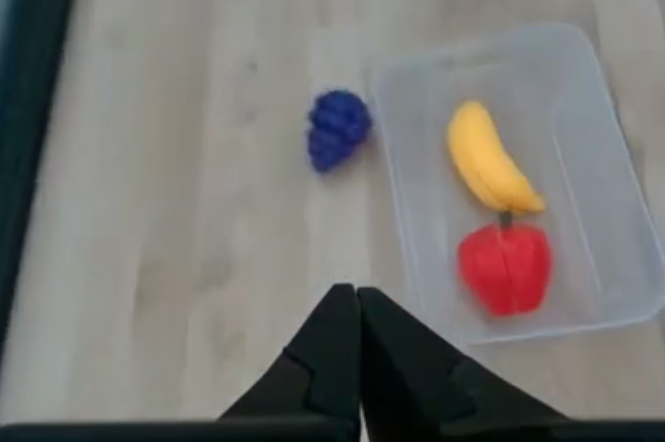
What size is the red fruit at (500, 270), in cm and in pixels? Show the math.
True span: about 5.2 cm
Edge pixels: (459, 270), (549, 270)
Span in the image = 549 - 459 = 90 px
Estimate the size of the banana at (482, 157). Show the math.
True span: about 8.2 cm
Edge pixels: (455, 113), (517, 212)
Span in the image = sqrt((517 - 455)^2 + (212 - 113)^2) = 117 px
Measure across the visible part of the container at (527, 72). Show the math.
True span: about 16.5 cm
Edge pixels: (396, 206), (630, 165)
Span in the image = sqrt((630 - 396)^2 + (206 - 165)^2) = 238 px
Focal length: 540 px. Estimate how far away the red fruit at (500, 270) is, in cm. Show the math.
Depth = focal length * true span / span in the image = 540 * 5.2 / 90 = 31.2 cm
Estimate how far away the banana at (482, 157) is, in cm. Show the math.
Depth = focal length * true span / span in the image = 540 * 8.2 / 117 = 37.8 cm
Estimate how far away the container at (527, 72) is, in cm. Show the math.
Depth = focal length * true span / span in the image = 540 * 16.5 / 238 = 37.4 cm
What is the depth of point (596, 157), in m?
0.381
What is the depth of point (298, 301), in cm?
39.2
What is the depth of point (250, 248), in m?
0.412
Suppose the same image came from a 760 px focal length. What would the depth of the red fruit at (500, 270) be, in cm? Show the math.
Depth = focal length * true span / span in the image = 760 * 5.2 / 90 = 43.9 cm
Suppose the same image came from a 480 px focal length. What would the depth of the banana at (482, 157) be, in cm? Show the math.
Depth = focal length * true span / span in the image = 480 * 8.2 / 117 = 33.6 cm
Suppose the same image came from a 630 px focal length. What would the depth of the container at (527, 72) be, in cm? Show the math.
Depth = focal length * true span / span in the image = 630 * 16.5 / 238 = 43.7 cm
